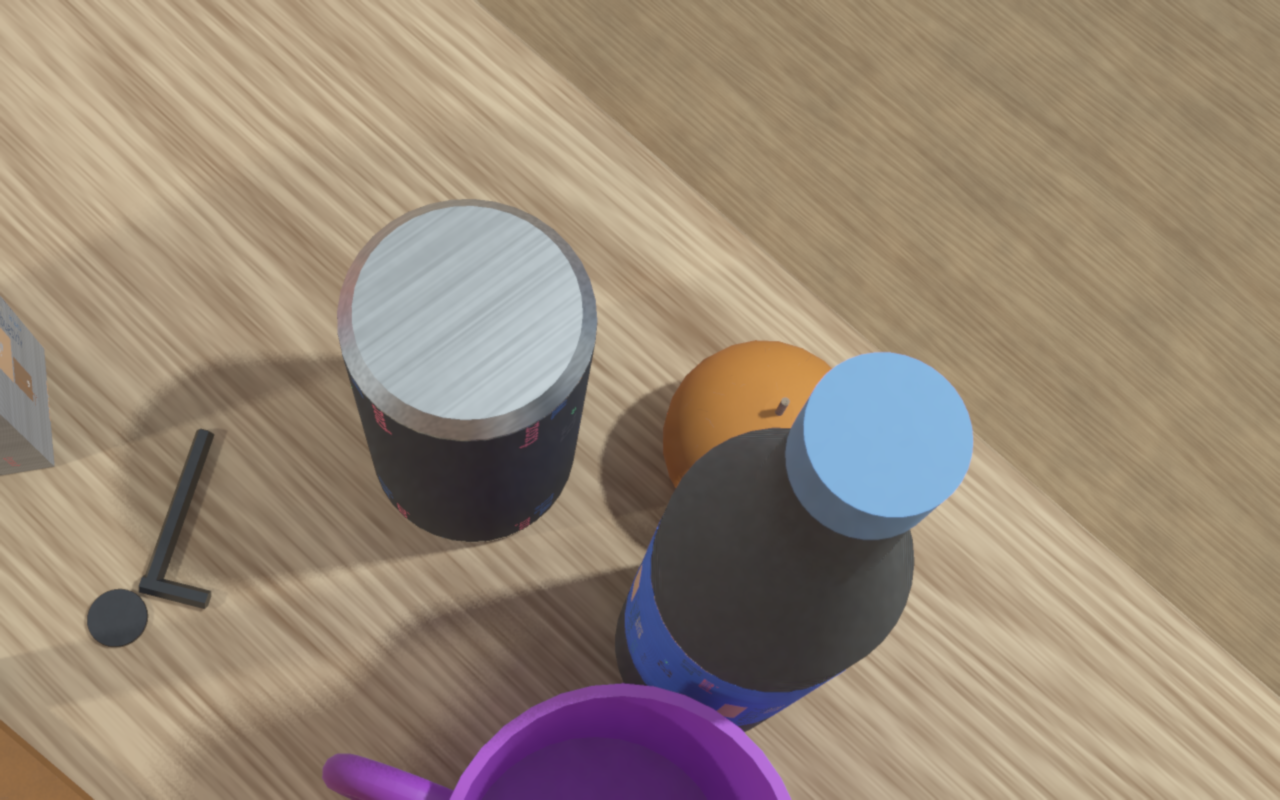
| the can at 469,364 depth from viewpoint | 36.9 centimeters |
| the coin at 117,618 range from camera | 45.9 centimeters |
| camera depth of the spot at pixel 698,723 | 37.4 centimeters |
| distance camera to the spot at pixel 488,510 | 43.6 centimeters |
